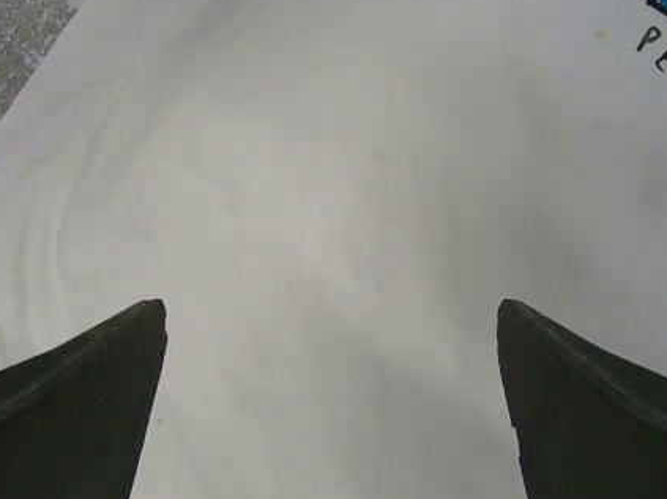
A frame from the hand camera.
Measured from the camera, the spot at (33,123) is 398 mm away.
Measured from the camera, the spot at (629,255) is 226 mm away.
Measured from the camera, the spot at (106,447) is 113 mm away.
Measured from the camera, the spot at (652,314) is 221 mm away.
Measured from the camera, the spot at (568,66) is 243 mm away.
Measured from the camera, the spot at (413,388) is 262 mm away.
